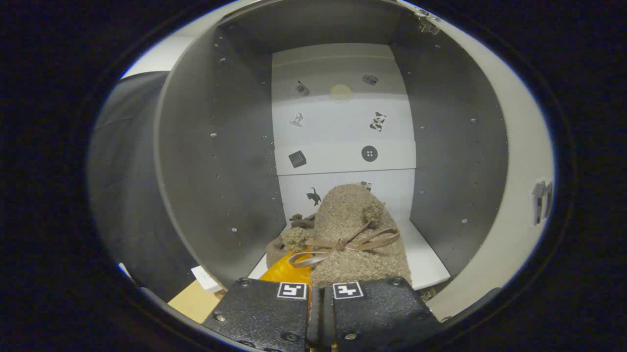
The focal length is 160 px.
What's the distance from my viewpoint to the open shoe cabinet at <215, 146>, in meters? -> The camera sees the open shoe cabinet at <215, 146> at a depth of 0.187m.
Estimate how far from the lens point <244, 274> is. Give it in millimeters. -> Point <244, 274> sits 198mm from the camera.
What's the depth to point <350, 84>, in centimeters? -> From where the picture was taken, point <350, 84> is about 32.3cm away.
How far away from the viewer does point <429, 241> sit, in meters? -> From the lens, point <429, 241> is about 0.239m away.
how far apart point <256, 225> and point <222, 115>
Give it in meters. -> The segment joining point <256, 225> and point <222, 115> has a length of 0.232m.
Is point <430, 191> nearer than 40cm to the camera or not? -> Yes
